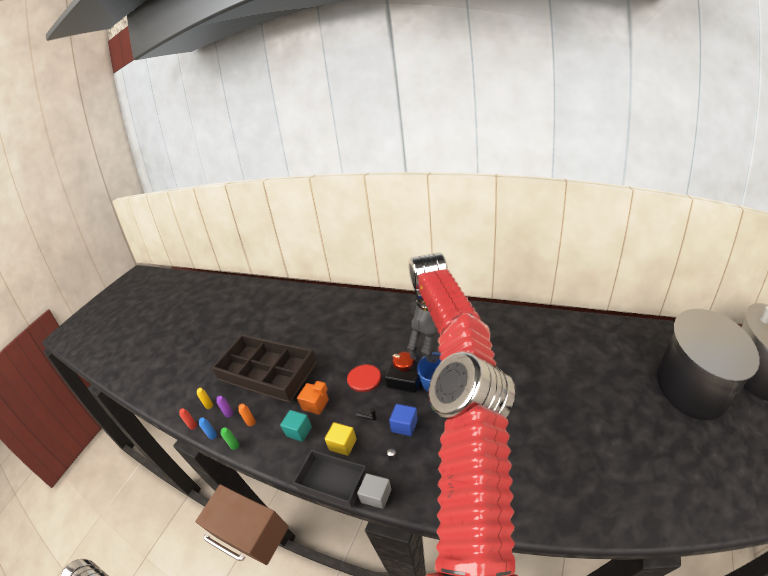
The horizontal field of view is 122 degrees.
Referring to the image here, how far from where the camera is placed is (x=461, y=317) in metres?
0.550

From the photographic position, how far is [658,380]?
0.763m

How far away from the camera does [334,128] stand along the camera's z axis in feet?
4.785

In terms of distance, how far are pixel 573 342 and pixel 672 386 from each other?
32.9cm

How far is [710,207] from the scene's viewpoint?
72.3cm

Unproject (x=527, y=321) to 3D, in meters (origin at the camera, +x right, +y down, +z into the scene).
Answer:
(0.446, 0.104, 1.060)

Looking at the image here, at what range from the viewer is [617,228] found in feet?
2.898

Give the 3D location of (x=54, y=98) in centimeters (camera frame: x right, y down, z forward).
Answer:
(-195.7, -112.6, 129.1)

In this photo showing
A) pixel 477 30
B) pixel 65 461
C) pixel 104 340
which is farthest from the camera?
pixel 65 461

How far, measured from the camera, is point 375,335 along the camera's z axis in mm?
1095

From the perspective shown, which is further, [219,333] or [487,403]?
[219,333]

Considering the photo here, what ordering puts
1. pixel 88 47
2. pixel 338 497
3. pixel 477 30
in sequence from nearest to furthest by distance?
pixel 338 497 → pixel 477 30 → pixel 88 47

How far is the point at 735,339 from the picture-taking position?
62.0 cm

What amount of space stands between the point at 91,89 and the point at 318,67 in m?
1.631

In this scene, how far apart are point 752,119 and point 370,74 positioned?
5.212 ft

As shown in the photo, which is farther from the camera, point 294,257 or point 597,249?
point 294,257

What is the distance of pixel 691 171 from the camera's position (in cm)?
100.5

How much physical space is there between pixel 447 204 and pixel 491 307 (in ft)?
1.197

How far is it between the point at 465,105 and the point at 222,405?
1.295 meters

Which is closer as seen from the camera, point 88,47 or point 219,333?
point 219,333

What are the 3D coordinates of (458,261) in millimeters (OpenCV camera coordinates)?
(238, -85, 1135)

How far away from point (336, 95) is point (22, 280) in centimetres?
201.0

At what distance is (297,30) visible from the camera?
1.239m
